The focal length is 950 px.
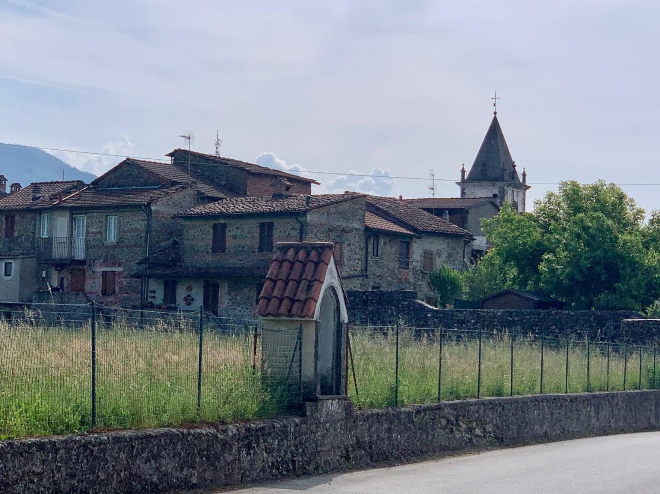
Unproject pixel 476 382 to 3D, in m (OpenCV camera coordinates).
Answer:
(3.22, 2.99, 20.86)

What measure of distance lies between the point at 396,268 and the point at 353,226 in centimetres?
476

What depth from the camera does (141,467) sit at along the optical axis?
11286mm

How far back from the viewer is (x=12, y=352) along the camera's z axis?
1077 centimetres

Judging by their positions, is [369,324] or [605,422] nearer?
[605,422]

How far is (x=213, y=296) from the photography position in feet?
149

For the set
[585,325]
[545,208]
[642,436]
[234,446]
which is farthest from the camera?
[545,208]

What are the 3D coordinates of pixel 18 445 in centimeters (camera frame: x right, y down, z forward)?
(-323, 206, 987)

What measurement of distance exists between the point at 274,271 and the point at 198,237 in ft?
104

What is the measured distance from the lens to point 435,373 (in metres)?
19.3

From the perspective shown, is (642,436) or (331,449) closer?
(331,449)

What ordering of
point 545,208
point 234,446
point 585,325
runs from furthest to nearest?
point 545,208 → point 585,325 → point 234,446

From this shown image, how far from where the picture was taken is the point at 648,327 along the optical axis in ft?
121

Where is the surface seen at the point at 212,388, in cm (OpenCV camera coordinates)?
(-165, 199, 1335)

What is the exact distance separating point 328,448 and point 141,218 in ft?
117

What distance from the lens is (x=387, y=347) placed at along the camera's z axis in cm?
1829

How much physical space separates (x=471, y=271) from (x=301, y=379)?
41484mm

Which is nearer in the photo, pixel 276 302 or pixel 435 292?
pixel 276 302

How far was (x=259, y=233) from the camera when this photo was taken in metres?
44.6

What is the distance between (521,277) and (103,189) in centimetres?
2383

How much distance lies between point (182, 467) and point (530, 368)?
13746 mm

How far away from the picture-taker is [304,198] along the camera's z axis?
149ft

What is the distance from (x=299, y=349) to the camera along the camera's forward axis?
582 inches
